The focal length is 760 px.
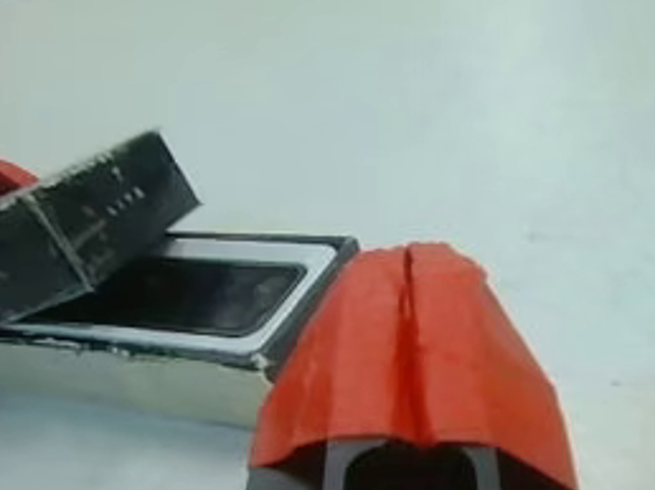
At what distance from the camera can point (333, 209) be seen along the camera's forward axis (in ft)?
0.858

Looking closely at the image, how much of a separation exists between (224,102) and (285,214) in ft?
0.479

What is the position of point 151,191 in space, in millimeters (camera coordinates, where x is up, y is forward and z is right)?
(14, 216, -48)

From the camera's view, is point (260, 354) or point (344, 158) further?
point (344, 158)

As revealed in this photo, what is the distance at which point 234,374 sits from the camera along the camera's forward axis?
16.6 cm

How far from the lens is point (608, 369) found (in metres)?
0.157

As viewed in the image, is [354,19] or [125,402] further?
[354,19]

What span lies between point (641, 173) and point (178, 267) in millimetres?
139

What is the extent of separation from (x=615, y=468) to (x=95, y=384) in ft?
0.419

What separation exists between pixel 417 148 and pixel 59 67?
35.8 cm

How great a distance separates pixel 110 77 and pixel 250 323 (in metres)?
0.366

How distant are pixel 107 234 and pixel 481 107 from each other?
0.531 feet

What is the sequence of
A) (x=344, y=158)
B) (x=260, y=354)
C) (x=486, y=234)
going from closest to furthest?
1. (x=260, y=354)
2. (x=486, y=234)
3. (x=344, y=158)

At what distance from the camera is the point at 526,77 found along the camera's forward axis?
31.7 cm

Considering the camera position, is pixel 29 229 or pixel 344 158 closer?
pixel 29 229

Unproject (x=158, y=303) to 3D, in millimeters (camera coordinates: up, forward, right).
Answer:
(-15, 194, -42)

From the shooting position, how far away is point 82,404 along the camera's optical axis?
0.203 metres

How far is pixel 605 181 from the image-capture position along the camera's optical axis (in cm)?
22.7

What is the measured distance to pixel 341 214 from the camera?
0.257 meters

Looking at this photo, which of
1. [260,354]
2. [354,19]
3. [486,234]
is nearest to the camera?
[260,354]

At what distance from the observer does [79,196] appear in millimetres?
200

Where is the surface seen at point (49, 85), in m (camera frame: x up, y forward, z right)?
(0.102, 0.529, -0.179)

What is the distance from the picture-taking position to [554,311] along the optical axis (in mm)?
180
